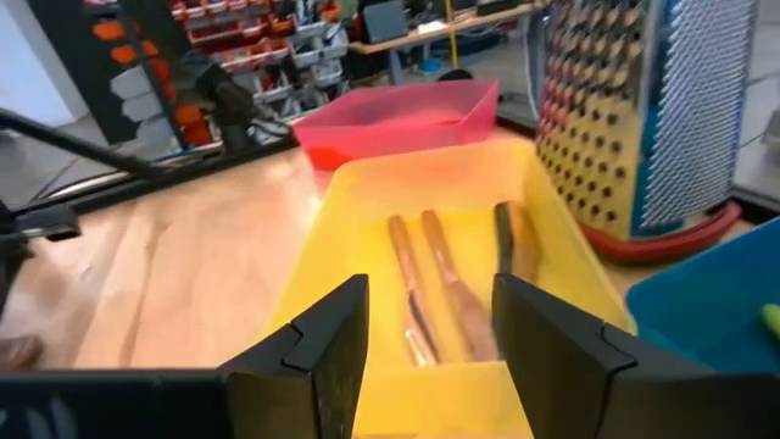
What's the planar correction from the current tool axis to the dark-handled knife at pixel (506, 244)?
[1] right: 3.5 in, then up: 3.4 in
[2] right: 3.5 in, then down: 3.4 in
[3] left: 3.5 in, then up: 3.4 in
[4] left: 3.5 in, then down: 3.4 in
2
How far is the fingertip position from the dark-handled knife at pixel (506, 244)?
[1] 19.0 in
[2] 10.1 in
2
